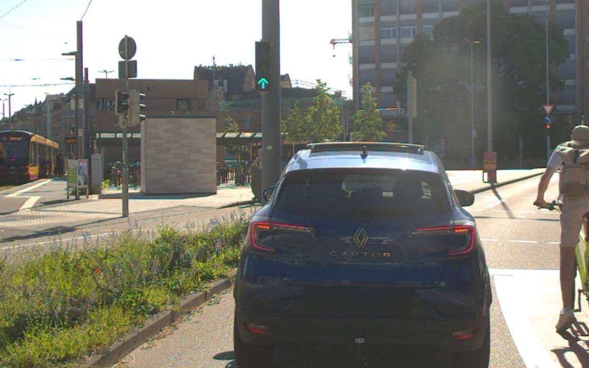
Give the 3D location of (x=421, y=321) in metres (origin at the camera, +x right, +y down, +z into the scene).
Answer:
(0.78, 0.81, 5.21)

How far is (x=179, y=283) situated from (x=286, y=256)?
3512 millimetres

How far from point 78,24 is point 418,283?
1331 inches

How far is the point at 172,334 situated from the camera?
7.16 m

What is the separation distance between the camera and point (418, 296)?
17.5ft

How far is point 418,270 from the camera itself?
5303mm

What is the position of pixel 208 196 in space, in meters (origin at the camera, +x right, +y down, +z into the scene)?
(-3.20, 0.43, 31.35)

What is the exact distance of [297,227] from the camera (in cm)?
551

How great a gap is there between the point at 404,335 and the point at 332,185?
1.05 meters

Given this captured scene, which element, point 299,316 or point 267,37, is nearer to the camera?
point 299,316

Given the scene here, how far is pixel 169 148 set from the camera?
32288 mm

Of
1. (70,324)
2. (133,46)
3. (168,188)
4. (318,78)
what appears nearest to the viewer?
(70,324)

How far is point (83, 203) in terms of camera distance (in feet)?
86.4

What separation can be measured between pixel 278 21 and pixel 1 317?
853cm

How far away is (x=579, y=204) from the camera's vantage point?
7328 mm

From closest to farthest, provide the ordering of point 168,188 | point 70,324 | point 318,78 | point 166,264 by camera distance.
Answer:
point 70,324, point 166,264, point 168,188, point 318,78

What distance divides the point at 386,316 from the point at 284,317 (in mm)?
643

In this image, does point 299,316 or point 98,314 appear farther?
point 98,314

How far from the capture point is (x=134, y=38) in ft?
73.9

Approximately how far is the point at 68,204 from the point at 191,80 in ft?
148

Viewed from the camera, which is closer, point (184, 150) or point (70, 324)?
point (70, 324)

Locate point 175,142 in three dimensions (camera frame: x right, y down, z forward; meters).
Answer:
(-4.55, -1.52, 32.37)

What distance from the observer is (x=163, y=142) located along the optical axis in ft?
106
